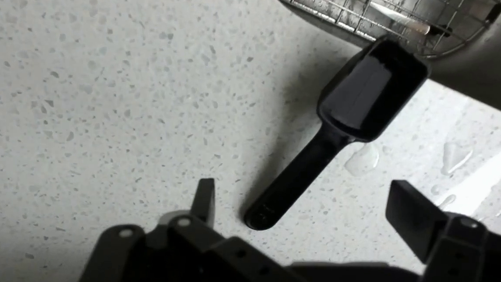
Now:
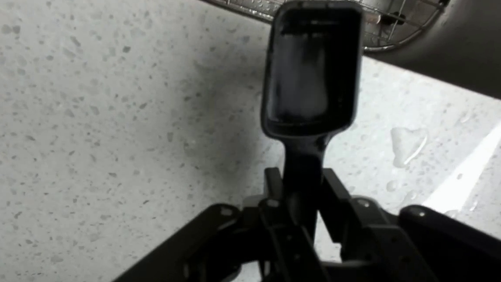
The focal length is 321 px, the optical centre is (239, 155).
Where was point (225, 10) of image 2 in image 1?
[333, 35]
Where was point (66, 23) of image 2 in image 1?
[208, 35]
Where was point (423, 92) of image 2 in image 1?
[477, 115]
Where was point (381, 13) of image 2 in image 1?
[430, 25]
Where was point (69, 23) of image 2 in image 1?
[211, 35]
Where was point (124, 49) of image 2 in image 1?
[248, 59]
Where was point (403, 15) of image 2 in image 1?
[450, 28]
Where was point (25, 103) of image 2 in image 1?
[163, 93]
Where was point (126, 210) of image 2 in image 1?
[221, 185]
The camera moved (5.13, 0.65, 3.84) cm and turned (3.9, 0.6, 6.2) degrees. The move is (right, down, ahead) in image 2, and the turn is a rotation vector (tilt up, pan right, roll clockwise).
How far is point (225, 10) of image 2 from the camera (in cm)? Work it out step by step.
Same point in image 1: (333, 35)
Lens distortion: small
Corrected for the turn = (333, 35) rotated by (-3.9, -0.6, -6.2) degrees = (315, 51)
Shift in x = 315 - 225 = 90 px
Pixels from centre = 315 - 239 = 76 px
Depth = (focal length * move right - pixels from centre * move ahead) / shift = (321 * 5.13 - 76 * 3.84) / 90 = (1646.73 - 291.84) / 90 = 1354.89 / 90 = 15.1 cm
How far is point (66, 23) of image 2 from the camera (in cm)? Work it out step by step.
Same point in image 1: (208, 35)
Lens distortion: small
Corrected for the turn = (208, 35) rotated by (-3.9, -0.6, -6.2) degrees = (194, 63)
Shift in x = 194 - 66 = 128 px
Pixels from centre = 194 - 239 = -45 px
Depth = (focal length * move right - pixels from centre * move ahead) / shift = (321 * 5.13 - (-45) * 3.84) / 128 = (1646.73 - (-172.8)) / 128 = 1819.53 / 128 = 14.2 cm
